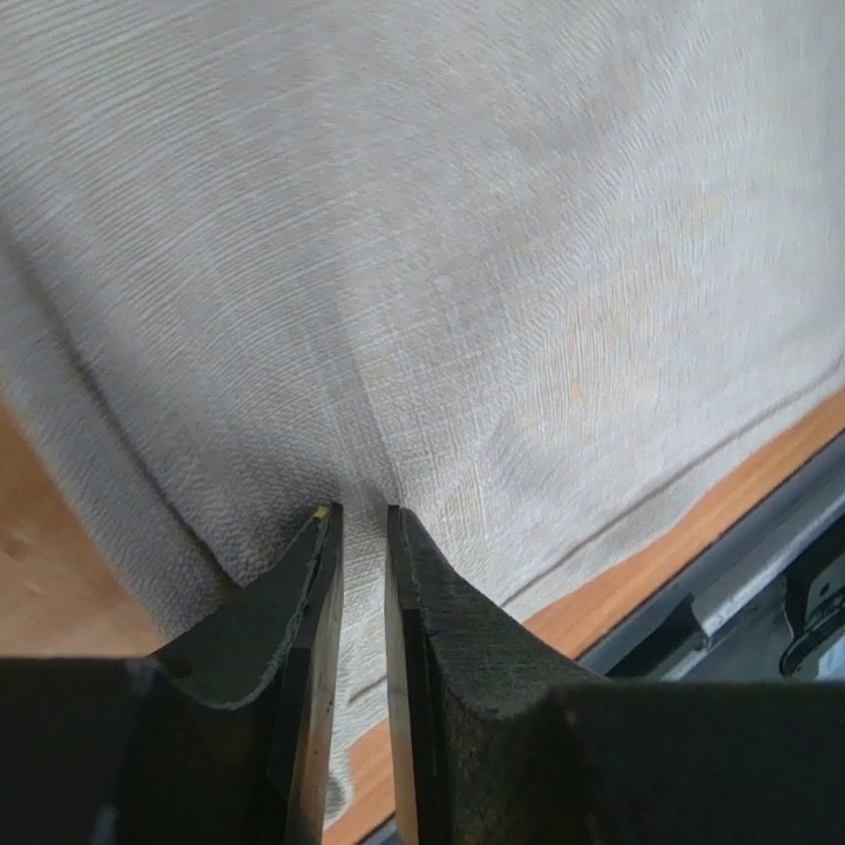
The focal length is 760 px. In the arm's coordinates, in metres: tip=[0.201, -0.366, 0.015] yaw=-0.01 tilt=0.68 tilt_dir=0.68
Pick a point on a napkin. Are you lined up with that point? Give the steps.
Napkin: pixel (452, 265)
Where the gripper would land, going straight down: (345, 511)
Gap right in the picture ≈ 0.023 m
Gap up in the picture ≈ 0.047 m
Picture right, in the arm's axes = (cos(yaw), sin(yaw)) = (cos(-0.01), sin(-0.01)) = (1.000, -0.010)
Picture up, in the arm's axes = (-sin(yaw), cos(yaw)) = (0.010, 1.000)
Move = gap right × picture right + gap up × picture up = 0.023 × (1.000, -0.010) + 0.047 × (0.010, 1.000) = (0.023, 0.047) m
Target = tip + move = (0.201, -0.366) + (0.023, 0.047) = (0.224, -0.319) m
Length of the move = √(0.023² + 0.047²) = 0.052 m
Lined up (within 0.02 m)? 0.052 ≥ 0.02, so no
